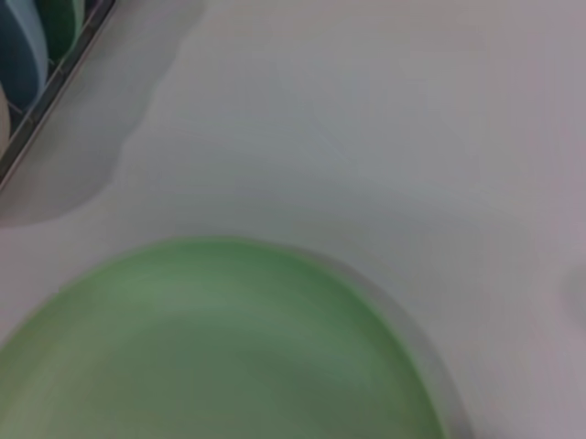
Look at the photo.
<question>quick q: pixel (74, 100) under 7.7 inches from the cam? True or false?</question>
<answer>False.</answer>
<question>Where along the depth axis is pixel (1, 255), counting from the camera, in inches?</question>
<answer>11 inches.</answer>
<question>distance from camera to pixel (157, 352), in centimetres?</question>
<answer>24 centimetres.</answer>
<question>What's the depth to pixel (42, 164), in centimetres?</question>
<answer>31 centimetres.</answer>
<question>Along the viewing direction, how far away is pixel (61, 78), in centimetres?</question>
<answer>33 centimetres.</answer>
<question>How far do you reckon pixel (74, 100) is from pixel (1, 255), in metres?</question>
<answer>0.10 metres.</answer>
